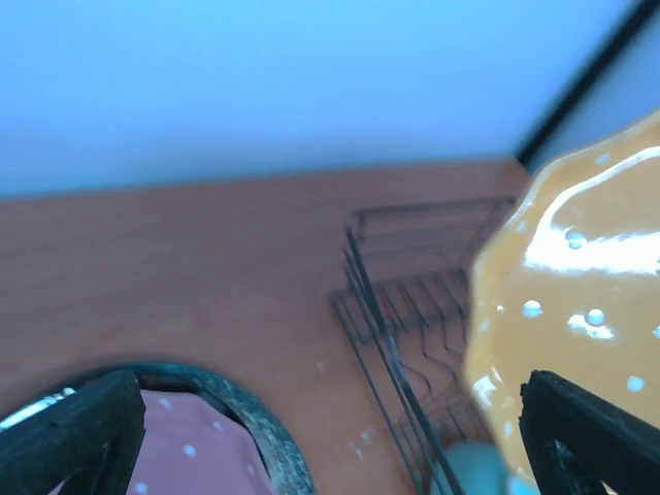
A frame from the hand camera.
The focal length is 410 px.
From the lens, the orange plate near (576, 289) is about 0.172 meters away.
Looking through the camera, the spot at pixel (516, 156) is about 0.851 meters away.
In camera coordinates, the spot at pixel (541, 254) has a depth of 0.170 meters.
